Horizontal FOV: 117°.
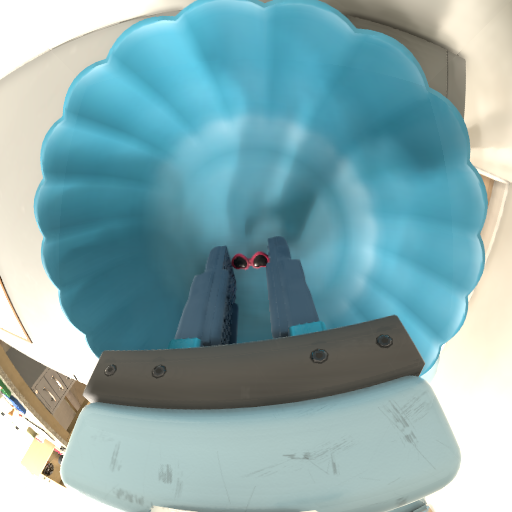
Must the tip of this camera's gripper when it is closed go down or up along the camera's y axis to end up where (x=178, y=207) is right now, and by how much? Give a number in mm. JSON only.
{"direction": "up", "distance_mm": 35}

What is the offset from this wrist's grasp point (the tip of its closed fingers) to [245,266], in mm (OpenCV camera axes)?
(-3, 3, -4)

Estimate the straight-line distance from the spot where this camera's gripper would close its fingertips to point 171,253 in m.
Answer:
0.059

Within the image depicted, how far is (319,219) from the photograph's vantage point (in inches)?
5.99

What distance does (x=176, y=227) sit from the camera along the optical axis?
0.162m

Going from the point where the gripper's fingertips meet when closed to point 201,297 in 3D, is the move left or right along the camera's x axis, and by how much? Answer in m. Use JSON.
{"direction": "left", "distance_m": 0.020}

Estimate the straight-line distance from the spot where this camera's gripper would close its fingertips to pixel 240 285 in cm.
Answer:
3.1

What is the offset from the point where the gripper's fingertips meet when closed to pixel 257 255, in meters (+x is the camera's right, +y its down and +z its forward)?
(0.004, -0.004, -0.008)

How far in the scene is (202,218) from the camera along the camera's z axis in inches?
6.24

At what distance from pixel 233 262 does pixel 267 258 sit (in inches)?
0.82

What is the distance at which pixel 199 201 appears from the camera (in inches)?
6.06

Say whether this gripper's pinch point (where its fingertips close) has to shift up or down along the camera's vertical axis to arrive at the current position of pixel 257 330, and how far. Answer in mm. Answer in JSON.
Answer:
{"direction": "down", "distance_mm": 55}

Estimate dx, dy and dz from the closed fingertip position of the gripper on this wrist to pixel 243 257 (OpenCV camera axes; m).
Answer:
(-0.004, -0.002, -0.007)

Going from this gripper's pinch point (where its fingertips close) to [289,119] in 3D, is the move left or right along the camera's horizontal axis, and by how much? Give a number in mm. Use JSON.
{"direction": "right", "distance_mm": 21}

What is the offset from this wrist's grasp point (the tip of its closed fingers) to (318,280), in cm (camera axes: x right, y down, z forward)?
(4.6, 1.4, 1.7)

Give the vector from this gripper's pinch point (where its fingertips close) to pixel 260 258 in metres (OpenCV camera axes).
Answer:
(0.006, -0.002, -0.007)

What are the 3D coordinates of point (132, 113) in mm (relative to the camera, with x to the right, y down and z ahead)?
(-61, -70, 99)

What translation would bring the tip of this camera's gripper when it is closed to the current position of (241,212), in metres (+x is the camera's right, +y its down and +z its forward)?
(-0.006, -0.030, 0.001)
